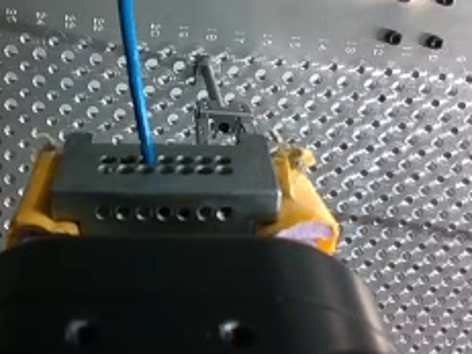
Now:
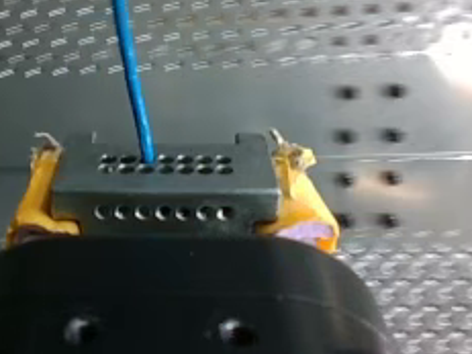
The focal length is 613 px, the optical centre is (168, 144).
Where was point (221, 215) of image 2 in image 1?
moved
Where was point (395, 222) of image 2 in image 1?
[439, 44]
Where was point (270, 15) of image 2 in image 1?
out of view
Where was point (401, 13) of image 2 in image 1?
out of view
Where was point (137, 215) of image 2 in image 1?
moved
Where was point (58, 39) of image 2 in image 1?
out of view
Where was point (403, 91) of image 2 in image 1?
out of view
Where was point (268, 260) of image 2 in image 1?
on the gripper
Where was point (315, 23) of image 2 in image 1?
out of view
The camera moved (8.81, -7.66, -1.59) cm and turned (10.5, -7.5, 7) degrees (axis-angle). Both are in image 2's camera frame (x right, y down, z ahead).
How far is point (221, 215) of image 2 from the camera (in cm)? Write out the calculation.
Match in image 1: it moved, so can't triangulate
Depth by eye: about 11.7 cm
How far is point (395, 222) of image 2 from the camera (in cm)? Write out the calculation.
Match in image 1: (439, 44)
Lens distortion: small
Without the rotation = (439, 44) rotated by (-10.5, 7.5, -7) degrees = (527, 115)
Disparity in x = 527 - 395 = 132 px
Pixels from centre = 527 - 168 = 359 px
Depth = (focal length * move right - pixels from centre * move ahead) / disparity = (613 * 8.81 - 359 * (-1.59)) / 132 = (5400.53 - (-570.81)) / 132 = 5971.34 / 132 = 45.2 cm
